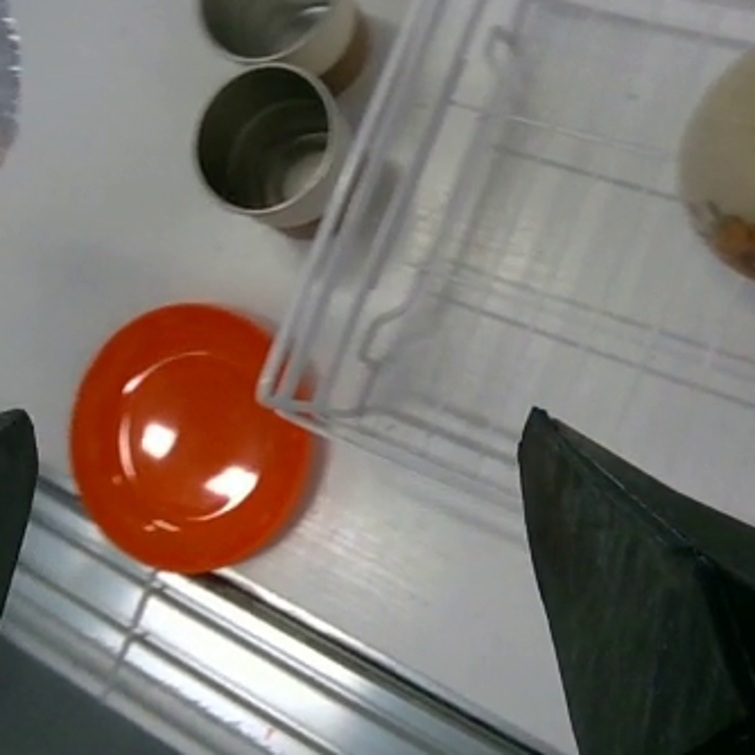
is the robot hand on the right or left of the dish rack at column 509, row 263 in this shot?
Left

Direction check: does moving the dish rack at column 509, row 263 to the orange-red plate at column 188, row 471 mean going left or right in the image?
Left

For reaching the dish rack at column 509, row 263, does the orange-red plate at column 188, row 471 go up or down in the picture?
Up

